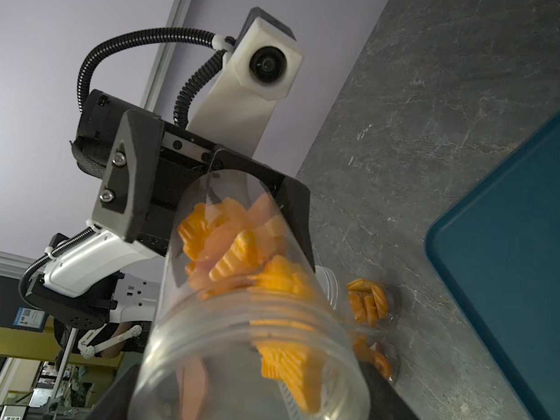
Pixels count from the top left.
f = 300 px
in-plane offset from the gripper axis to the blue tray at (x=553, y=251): 28.9 centimetres to the right; 7.3 centimetres down.
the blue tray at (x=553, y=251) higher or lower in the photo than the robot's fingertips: Higher.
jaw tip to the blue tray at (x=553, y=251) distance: 34.9 centimetres.
